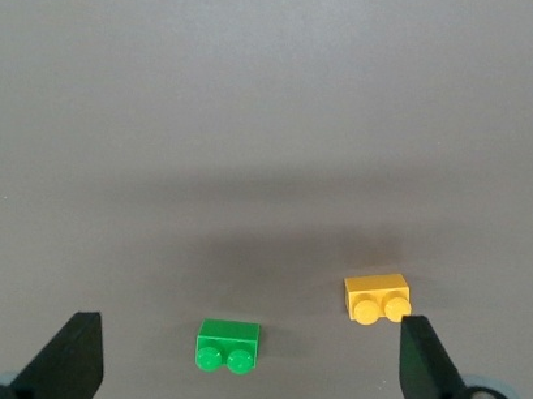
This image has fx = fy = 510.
Question: How wide is the green brick @ <227, 343>, so I know how far to open the claw? Tell me briefly.
Answer: About 6.3 centimetres across.

Question: Estimate depth: the green brick @ <227, 343>. Answer in a sentence.
Answer: Its depth is about 51.7 centimetres.

